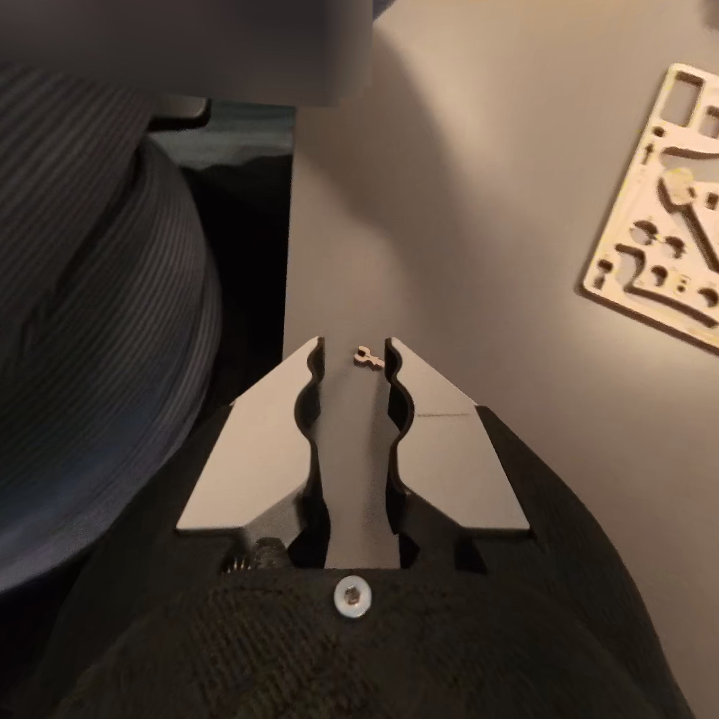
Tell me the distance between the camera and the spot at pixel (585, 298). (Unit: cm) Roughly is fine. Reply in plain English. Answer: Seen from the camera, the spot at pixel (585, 298) lies at a depth of 17 centimetres.
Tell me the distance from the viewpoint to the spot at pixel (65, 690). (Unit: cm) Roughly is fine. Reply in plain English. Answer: The camera sees the spot at pixel (65, 690) at a depth of 4 centimetres.
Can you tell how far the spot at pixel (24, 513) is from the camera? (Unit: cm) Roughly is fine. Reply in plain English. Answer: Along the camera's viewing axis, the spot at pixel (24, 513) is 14 centimetres out.
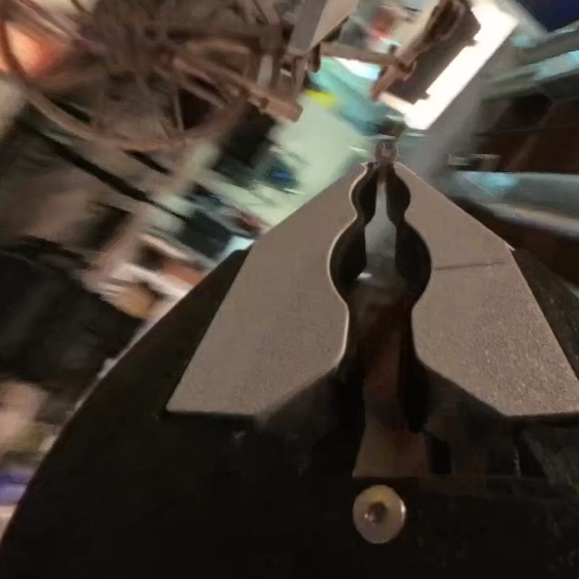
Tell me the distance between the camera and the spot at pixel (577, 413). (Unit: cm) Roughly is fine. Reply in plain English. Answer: Seen from the camera, the spot at pixel (577, 413) lies at a depth of 6 centimetres.
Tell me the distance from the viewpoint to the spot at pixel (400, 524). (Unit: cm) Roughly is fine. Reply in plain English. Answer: The camera sees the spot at pixel (400, 524) at a depth of 5 centimetres.
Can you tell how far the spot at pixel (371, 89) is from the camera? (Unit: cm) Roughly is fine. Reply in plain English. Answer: Along the camera's viewing axis, the spot at pixel (371, 89) is 16 centimetres out.
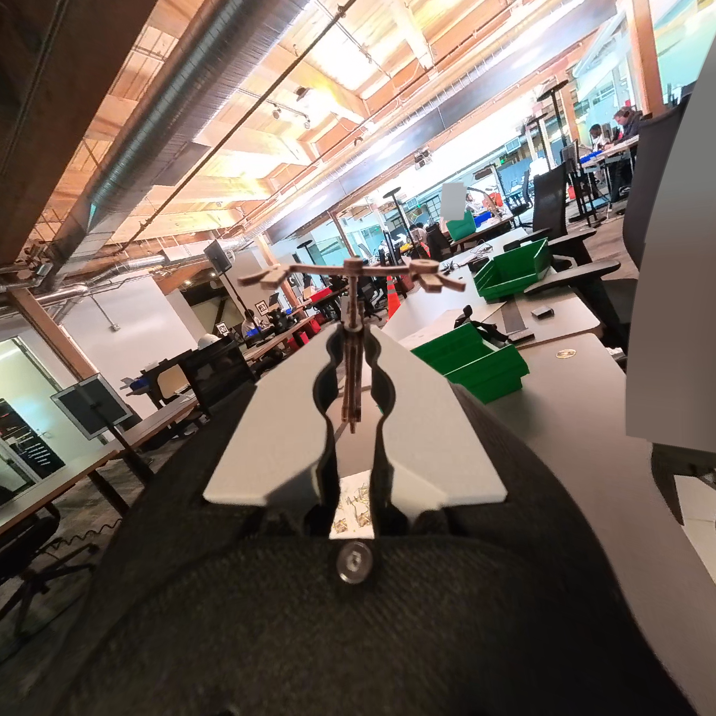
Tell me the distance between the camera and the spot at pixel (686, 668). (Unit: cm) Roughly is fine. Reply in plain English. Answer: Seen from the camera, the spot at pixel (686, 668) lies at a depth of 22 centimetres.
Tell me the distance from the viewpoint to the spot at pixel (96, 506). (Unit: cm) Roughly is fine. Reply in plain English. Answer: The camera sees the spot at pixel (96, 506) at a depth of 335 centimetres.
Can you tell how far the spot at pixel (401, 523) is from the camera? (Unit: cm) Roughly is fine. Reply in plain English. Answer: Along the camera's viewing axis, the spot at pixel (401, 523) is 38 centimetres out.
